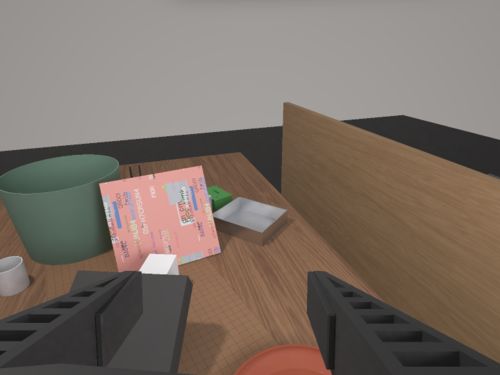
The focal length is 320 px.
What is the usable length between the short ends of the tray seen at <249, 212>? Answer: 4.7 inches
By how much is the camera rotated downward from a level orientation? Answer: 24 degrees
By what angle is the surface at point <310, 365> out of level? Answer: 22 degrees
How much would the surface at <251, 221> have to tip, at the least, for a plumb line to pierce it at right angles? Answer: 0 degrees
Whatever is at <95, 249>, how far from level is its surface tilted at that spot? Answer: 85 degrees
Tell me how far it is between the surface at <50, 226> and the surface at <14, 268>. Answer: 3.0 inches
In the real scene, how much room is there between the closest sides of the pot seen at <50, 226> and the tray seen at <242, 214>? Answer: 6.7 inches
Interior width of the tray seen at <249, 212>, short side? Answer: 3.9 inches
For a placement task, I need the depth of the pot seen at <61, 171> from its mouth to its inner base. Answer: 5.5 inches
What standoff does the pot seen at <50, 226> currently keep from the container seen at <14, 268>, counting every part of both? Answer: 1.3 inches
